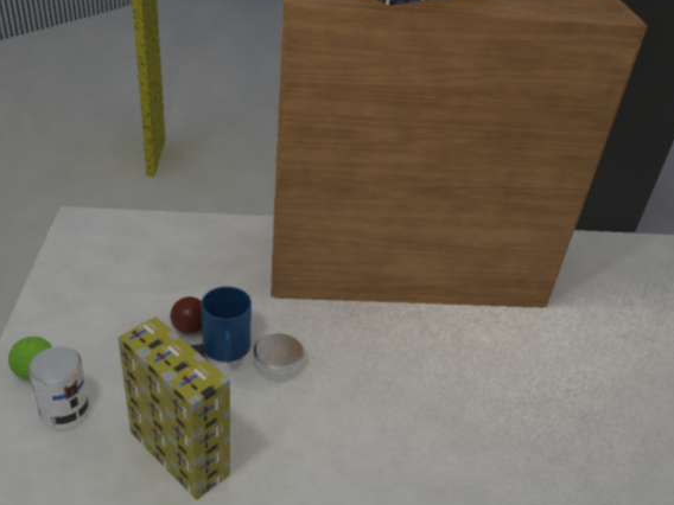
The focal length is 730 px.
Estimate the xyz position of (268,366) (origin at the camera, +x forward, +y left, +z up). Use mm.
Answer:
(1184, 111, -187)

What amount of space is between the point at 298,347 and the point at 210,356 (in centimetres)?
15.0

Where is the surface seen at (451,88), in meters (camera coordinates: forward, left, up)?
(1.120, -0.175, 0.252)

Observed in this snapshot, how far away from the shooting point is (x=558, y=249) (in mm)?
1327

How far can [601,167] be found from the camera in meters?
2.610

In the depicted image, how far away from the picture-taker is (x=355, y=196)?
4.045 feet

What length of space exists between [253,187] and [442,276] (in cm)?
160.1

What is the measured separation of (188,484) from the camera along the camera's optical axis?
1012mm

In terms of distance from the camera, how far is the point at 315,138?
1160 millimetres

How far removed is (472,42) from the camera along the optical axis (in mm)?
1076

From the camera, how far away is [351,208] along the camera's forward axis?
124.8 cm

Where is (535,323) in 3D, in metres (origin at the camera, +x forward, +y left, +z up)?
(1.378, -0.372, -0.132)

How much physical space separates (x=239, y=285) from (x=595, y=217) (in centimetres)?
178.9

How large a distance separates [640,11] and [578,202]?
1.303 m

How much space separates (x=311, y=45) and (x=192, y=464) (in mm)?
615

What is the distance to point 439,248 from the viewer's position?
1.312 m

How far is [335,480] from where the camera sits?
1064 millimetres
